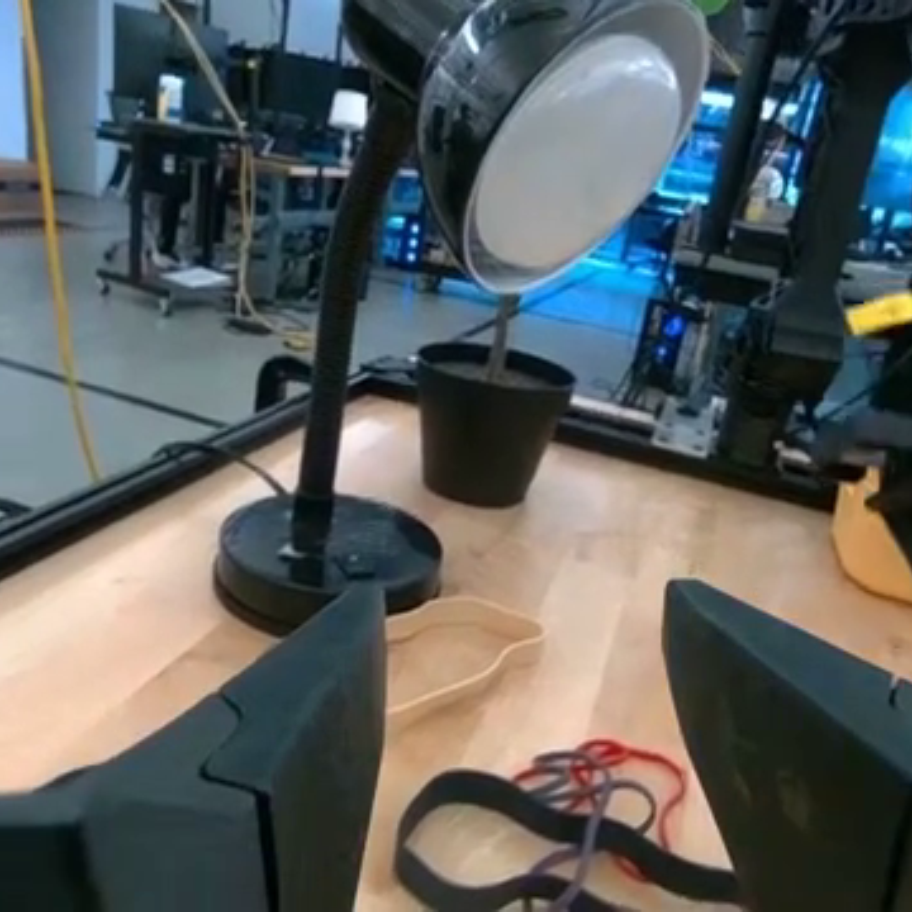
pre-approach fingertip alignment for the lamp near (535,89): right: 0.8 inches, up: 3.2 inches
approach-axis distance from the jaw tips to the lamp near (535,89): 8.4 inches
